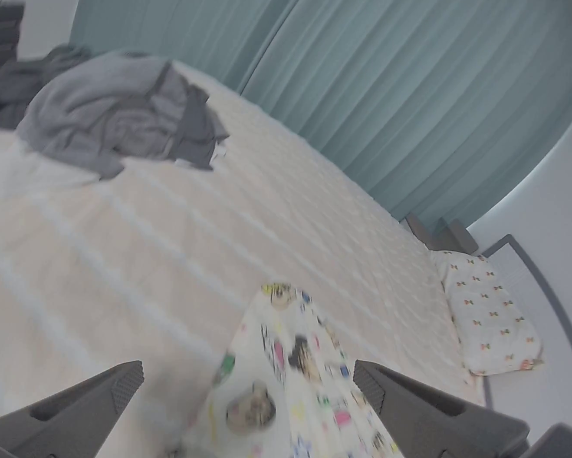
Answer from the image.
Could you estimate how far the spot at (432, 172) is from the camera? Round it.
The camera is 50 inches from the spot at (432, 172).
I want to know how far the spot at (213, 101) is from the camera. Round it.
Its depth is about 29 inches.
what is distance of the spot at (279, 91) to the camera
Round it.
It's roughly 47 inches from the lens.
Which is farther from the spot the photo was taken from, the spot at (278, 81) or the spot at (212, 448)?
The spot at (278, 81) lies farther out.
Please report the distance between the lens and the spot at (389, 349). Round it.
It's 15 inches away.
